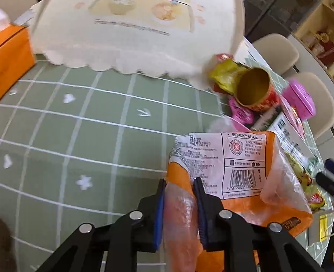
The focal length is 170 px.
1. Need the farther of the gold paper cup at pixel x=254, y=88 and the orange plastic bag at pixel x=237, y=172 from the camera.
The gold paper cup sits farther back.
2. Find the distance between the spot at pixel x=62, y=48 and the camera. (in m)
Approximately 0.182 m.
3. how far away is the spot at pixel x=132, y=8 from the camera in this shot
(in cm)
It's about 18.4 cm away.
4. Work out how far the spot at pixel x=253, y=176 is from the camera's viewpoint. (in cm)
Maybe 13.0 cm.
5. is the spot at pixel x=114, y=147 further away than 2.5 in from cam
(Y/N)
Y
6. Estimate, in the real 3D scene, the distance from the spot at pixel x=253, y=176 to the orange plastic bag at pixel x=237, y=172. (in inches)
It comes to 0.7 in.
